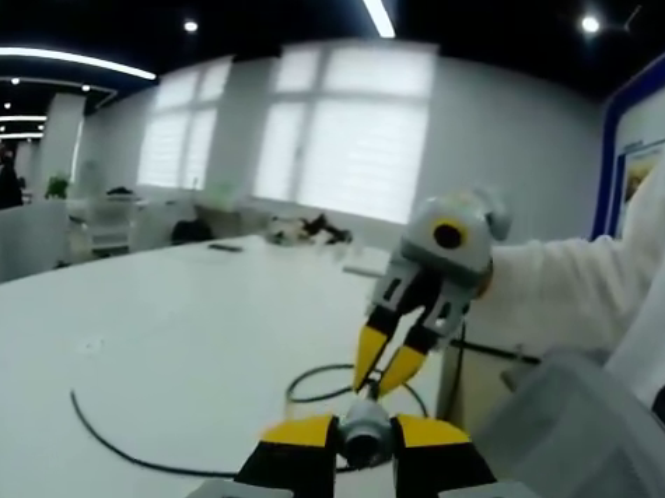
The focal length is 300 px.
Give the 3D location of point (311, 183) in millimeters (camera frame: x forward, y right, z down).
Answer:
(2663, -196, -595)

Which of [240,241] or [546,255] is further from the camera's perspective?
[240,241]

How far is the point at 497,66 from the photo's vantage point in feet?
6.429

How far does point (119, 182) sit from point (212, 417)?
4630 mm

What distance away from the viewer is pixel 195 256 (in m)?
1.156

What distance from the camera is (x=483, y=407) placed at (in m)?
1.614

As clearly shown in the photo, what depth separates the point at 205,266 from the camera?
1.044 metres

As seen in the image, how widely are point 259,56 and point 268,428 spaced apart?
341.6cm

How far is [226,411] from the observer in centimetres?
36.0

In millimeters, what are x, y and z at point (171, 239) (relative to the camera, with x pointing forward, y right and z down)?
(1512, -916, -73)

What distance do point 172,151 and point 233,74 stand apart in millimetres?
1172

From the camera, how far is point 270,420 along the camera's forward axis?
1.190 ft

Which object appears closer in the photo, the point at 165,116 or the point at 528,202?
the point at 528,202

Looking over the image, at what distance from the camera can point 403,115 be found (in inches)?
91.41

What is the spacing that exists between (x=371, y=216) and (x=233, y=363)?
7.088 feet

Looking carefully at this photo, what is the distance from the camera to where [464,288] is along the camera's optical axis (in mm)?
241

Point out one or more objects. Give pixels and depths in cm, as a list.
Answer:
- gland (361, 434): 9.1 cm

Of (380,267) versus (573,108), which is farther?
(573,108)
